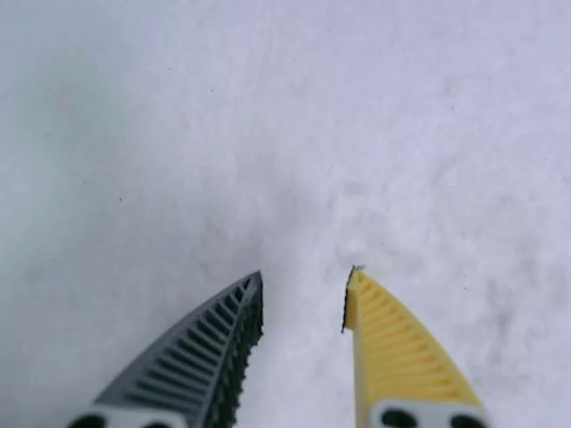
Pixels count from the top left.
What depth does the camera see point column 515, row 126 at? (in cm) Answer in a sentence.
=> Relative to the camera, point column 515, row 126 sits at a depth of 15.6 cm.
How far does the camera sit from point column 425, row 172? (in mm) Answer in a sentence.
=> The distance between the lens and point column 425, row 172 is 156 mm.
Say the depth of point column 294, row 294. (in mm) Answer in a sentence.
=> The distance between the lens and point column 294, row 294 is 153 mm.
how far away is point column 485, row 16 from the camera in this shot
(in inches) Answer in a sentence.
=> Point column 485, row 16 sits 6.4 in from the camera.
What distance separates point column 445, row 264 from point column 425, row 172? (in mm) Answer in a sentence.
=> Between point column 445, row 264 and point column 425, row 172, the distance is 36 mm.
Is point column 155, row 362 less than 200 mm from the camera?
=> yes
